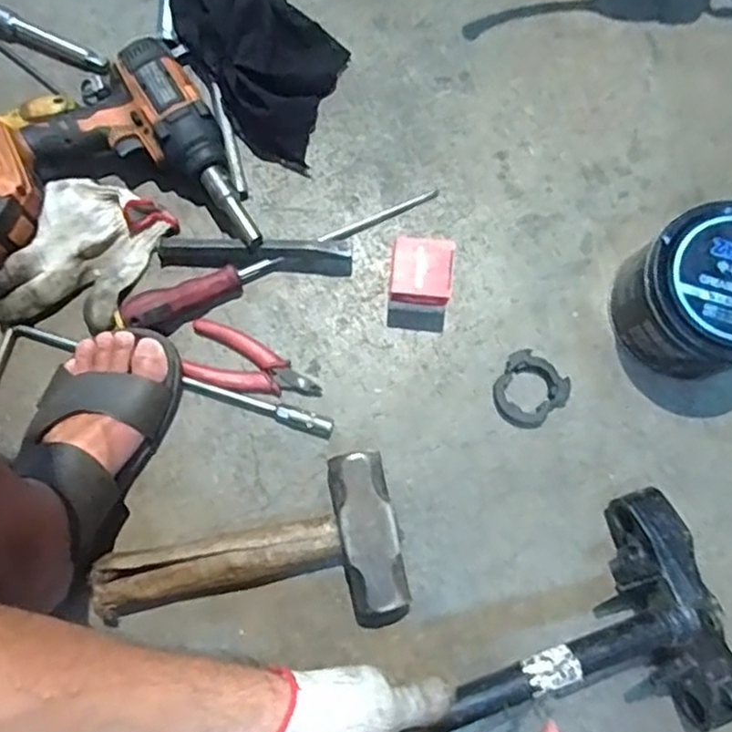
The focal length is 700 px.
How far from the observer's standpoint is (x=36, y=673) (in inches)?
11.91

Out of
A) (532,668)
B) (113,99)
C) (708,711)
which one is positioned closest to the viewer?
(532,668)

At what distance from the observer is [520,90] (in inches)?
26.73

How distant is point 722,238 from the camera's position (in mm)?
555

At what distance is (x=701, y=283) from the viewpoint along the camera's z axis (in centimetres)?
54.8

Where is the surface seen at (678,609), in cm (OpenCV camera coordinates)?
(22.7, 17.8, 52.3)

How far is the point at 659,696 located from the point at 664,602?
10.5 centimetres

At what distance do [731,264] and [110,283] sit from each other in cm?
51.9

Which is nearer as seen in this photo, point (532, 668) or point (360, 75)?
point (532, 668)

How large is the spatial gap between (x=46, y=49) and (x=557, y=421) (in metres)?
0.597

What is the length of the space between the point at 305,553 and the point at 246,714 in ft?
0.584

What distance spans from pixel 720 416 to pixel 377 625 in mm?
347

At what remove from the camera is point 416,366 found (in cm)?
62.1

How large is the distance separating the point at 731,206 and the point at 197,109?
446 mm

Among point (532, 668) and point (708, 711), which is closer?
point (532, 668)

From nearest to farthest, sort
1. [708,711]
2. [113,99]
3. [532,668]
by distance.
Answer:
[532,668]
[708,711]
[113,99]

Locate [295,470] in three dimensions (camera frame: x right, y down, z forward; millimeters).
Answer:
(-62, 91, 601)

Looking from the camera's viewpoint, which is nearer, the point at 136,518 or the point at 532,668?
the point at 532,668

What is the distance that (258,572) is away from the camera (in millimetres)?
555

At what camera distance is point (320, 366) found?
24.37 inches

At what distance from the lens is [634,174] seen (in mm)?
665

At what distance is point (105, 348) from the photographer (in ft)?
1.889

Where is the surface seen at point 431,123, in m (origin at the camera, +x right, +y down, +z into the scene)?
(0.062, -0.233, 0.675)
